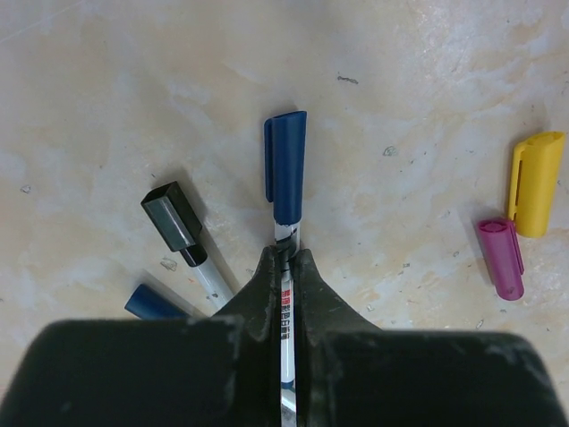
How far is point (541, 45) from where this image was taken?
4.46 inches

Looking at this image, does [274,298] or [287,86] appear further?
[287,86]

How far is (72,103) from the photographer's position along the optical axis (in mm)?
121

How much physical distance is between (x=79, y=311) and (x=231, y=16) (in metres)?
0.148

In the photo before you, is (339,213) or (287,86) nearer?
(287,86)

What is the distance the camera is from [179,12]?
0.109 metres

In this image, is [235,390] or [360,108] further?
[360,108]

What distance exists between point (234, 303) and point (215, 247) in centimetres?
6.4

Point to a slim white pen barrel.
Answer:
(286, 307)

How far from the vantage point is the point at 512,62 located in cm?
11.6

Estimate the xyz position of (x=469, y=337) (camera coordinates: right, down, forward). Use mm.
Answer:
(18, 12, 33)

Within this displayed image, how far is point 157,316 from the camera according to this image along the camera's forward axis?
15.6cm

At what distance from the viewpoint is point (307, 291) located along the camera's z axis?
0.097 m

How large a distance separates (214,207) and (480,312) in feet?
0.455

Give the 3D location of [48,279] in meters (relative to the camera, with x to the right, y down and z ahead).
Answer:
(-0.106, 0.030, 0.158)

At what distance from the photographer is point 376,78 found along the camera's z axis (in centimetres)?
11.8

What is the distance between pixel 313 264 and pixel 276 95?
2.37 inches

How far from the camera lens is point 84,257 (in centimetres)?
15.2
